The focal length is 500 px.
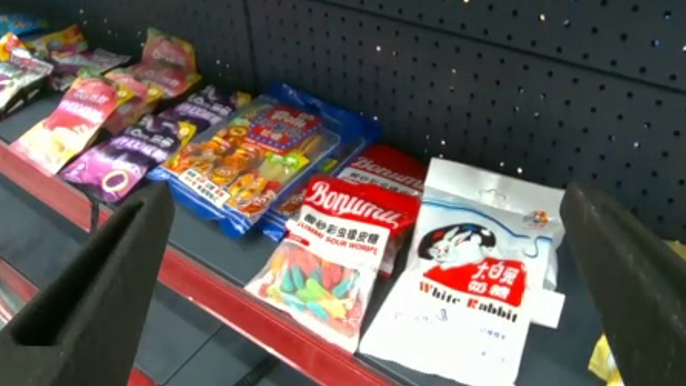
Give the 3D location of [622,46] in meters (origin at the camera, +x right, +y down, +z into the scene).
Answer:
(0.255, -0.133, 0.476)

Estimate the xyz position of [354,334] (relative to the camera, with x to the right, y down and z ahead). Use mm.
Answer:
(11, 131, 458)

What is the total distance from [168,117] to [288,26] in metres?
0.213

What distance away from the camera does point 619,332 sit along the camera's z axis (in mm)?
102

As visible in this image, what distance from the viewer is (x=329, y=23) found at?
2.093ft

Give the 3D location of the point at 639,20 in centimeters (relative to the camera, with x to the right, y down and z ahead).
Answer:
(26.0, -15.1, 45.9)

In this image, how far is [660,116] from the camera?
1.612 ft

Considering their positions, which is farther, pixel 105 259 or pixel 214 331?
pixel 214 331

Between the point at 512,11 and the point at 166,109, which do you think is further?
the point at 166,109

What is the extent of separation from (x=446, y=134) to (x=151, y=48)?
53.6 centimetres

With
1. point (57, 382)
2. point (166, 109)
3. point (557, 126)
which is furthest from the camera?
point (166, 109)

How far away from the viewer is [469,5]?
0.530 m

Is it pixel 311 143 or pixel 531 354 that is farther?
pixel 311 143

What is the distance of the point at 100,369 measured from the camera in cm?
8.3

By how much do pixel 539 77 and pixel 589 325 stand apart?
0.825 feet

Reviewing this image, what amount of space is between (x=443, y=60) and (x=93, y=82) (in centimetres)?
50.7

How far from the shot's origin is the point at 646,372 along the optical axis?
92 millimetres

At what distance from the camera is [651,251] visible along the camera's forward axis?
0.328ft

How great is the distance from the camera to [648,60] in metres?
0.471

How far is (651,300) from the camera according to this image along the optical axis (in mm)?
90

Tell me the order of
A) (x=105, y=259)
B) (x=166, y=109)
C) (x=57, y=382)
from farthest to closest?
(x=166, y=109) > (x=105, y=259) > (x=57, y=382)

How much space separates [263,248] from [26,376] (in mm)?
478

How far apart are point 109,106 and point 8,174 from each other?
16.9 cm
